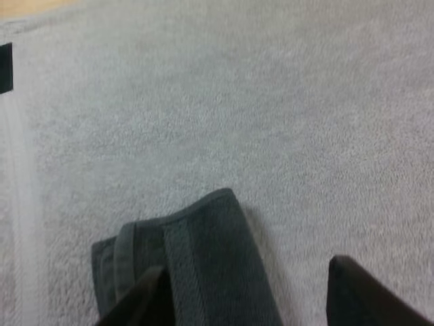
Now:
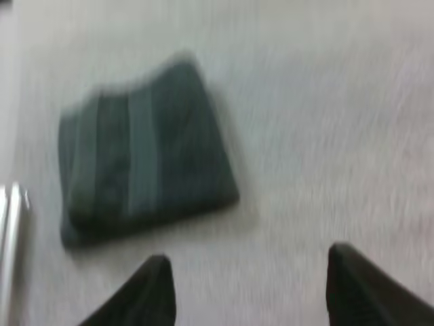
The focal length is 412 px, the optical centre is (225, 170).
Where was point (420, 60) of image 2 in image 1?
out of view
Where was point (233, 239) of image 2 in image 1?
out of view
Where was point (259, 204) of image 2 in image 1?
out of view
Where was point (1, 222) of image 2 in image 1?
out of view
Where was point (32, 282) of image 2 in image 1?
out of view
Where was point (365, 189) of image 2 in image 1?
out of view
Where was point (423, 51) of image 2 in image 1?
out of view
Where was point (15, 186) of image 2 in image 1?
out of view
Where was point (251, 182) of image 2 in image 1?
out of view
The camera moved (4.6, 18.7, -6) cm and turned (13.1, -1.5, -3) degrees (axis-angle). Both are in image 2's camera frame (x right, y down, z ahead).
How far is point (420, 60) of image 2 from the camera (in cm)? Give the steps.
Same point in image 1: out of view, so can't triangulate
Estimated depth: about 34.9 cm
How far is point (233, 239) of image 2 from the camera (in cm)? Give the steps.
Same point in image 1: out of view, so can't triangulate
Estimated depth: about 29.4 cm
